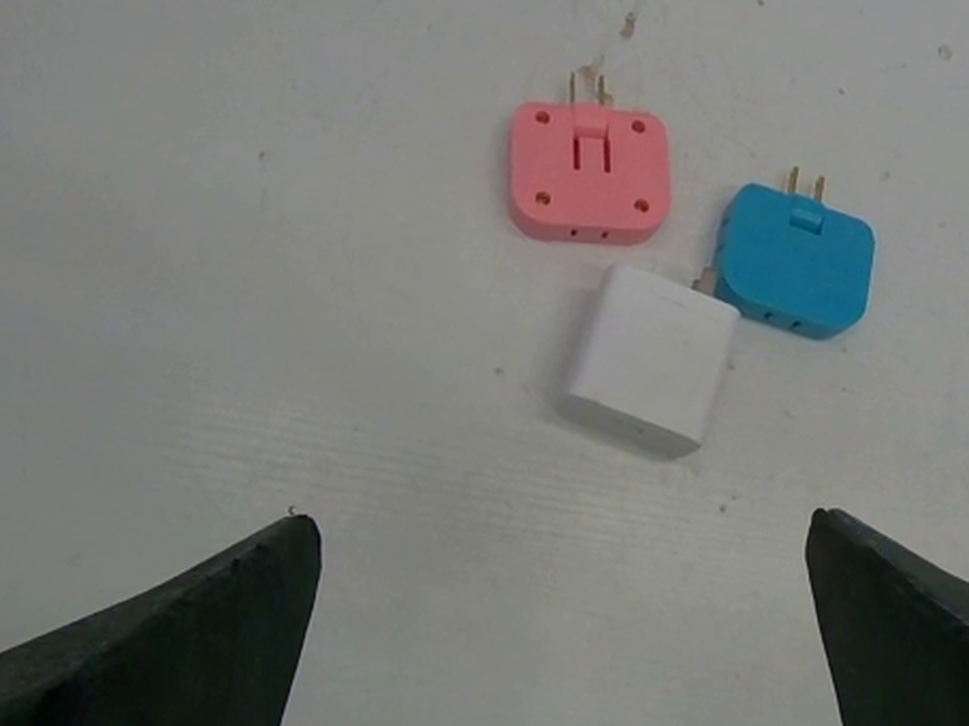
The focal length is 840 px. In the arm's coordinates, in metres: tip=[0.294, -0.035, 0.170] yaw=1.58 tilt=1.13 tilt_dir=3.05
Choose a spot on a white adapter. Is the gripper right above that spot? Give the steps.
White adapter: at (652, 353)
Spot straight below the gripper: (493, 573)
Error right in the picture ≈ 0.052 m
Error up in the picture ≈ 0.078 m
Picture right, in the arm's axes = (cos(yaw), sin(yaw)) = (cos(1.58), sin(1.58)) = (-0.009, 1.000)
Picture up, in the arm's axes = (-sin(yaw), cos(yaw)) = (-1.000, -0.009)
Move = error right × picture right + error up × picture up = 0.052 × (-0.009, 1.000) + 0.078 × (-1.000, -0.009) = (-0.078, 0.051) m
Goal = tip + move = (0.294, -0.035) + (-0.078, 0.051) = (0.216, 0.016) m
Length of the move = √((-0.078)² + 0.051²) = 0.093 m
Lined up (within 0.02 m)? 0.093 ≥ 0.02, so no
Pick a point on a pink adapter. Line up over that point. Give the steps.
Pink adapter: at (590, 161)
Spot straight below the gripper: (493, 573)
Error right in the picture ≈ 0.031 m
Error up in the picture ≈ 0.161 m
Picture right, in the arm's axes = (cos(yaw), sin(yaw)) = (cos(1.58), sin(1.58)) = (-0.009, 1.000)
Picture up, in the arm's axes = (-sin(yaw), cos(yaw)) = (-1.000, -0.009)
Move = error right × picture right + error up × picture up = 0.031 × (-0.009, 1.000) + 0.161 × (-1.000, -0.009) = (-0.161, 0.030) m
Goal = tip + move = (0.294, -0.035) + (-0.161, 0.030) = (0.133, -0.005) m
Length of the move = √((-0.161)² + 0.030²) = 0.164 m
Already lined up (within 0.02 m)? 0.164 ≥ 0.02, so no
